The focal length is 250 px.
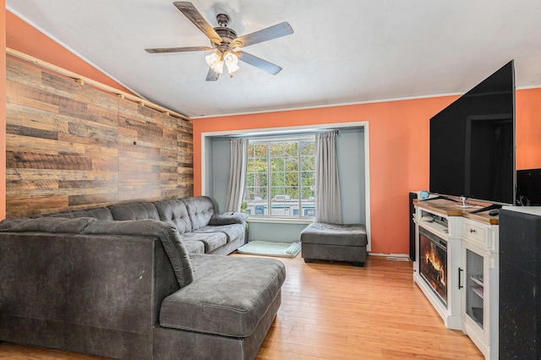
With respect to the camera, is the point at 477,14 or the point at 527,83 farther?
the point at 527,83

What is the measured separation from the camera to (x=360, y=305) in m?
2.44

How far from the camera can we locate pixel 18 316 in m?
1.74

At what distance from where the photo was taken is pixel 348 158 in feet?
14.5

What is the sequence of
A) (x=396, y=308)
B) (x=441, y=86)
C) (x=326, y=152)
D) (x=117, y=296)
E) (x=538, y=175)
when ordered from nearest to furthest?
(x=117, y=296)
(x=538, y=175)
(x=396, y=308)
(x=441, y=86)
(x=326, y=152)

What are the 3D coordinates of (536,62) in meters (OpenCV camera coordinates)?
(3.10, -1.37, 2.94)

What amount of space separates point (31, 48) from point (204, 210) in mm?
3012

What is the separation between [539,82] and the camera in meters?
3.35

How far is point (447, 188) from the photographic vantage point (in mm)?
2555

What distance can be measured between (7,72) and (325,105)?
3853 mm

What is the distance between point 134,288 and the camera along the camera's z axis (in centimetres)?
156

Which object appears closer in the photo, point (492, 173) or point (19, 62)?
point (492, 173)

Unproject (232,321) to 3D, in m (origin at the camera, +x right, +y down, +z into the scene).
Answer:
(-0.21, 0.80, 1.43)

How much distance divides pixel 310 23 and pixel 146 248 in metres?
2.47

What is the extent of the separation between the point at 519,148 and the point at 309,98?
9.73 ft

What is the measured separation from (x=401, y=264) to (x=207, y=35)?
3.71 m

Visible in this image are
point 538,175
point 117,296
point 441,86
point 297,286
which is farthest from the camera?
point 441,86

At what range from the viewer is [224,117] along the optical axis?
4875 millimetres

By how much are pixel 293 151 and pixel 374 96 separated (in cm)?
167

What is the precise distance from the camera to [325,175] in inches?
175

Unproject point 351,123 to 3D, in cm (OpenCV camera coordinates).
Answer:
(132, -92, 414)

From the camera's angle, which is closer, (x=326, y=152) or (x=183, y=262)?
(x=183, y=262)

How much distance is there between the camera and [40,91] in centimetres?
249
